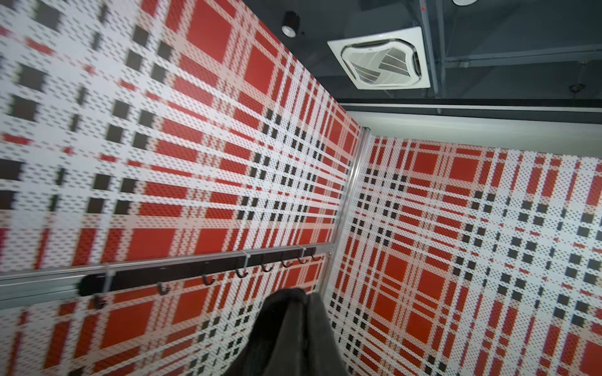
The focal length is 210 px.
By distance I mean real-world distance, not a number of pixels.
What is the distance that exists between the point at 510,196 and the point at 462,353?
1.505 ft

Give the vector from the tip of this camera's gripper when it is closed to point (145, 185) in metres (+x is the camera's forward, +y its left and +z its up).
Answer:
(0.253, 0.262, 0.052)

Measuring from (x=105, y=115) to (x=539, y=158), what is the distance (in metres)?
0.98

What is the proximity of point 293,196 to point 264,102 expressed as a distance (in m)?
0.27

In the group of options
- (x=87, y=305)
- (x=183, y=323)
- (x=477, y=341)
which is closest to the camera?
(x=87, y=305)

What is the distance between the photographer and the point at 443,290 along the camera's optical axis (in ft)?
2.23

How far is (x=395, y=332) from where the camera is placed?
2.427 feet

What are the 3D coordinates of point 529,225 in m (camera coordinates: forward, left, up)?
(0.585, -0.623, -0.102)

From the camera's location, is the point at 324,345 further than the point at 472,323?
No

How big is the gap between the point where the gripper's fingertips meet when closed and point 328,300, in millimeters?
911

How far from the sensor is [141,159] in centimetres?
33.4

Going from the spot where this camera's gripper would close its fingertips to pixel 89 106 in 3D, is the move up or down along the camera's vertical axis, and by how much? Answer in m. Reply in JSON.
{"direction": "up", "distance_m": 0.149}

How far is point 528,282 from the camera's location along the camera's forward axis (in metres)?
0.57

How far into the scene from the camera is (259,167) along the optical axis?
0.52 metres

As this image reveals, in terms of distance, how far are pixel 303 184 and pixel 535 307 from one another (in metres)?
0.70

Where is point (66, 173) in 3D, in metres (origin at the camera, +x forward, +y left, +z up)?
(0.278, 0.313, 0.016)

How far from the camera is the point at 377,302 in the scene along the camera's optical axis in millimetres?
790

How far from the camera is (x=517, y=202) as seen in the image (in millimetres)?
606

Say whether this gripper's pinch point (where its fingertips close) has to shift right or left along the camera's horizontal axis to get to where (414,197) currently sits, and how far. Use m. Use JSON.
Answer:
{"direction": "right", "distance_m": 0.397}

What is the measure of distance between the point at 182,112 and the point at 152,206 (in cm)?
16.0

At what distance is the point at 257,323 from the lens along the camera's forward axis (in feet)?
0.30

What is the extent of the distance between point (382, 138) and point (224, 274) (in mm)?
733

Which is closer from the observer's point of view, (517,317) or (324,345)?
(324,345)

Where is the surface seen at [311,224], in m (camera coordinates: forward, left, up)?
(0.767, -0.026, -0.129)

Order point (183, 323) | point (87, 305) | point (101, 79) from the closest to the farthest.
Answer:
point (101, 79) → point (87, 305) → point (183, 323)

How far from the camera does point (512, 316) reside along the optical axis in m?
0.58
